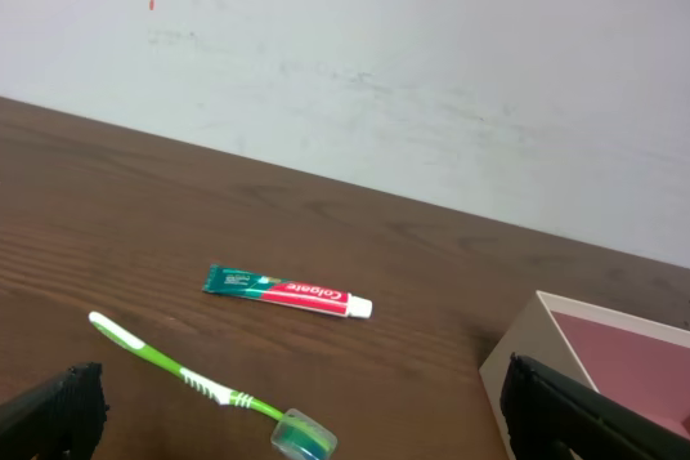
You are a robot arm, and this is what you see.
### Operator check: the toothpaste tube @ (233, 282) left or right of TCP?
The toothpaste tube @ (233, 282) lies to the gripper's left.

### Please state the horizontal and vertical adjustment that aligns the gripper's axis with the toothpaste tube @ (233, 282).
The sideways and vertical offset from the gripper's axis to the toothpaste tube @ (233, 282) is 0.053m to the left and 0.126m down.

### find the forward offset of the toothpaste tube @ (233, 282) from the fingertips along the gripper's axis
Along where the gripper points, the separation between its tips and the toothpaste tube @ (233, 282) is 0.235m.

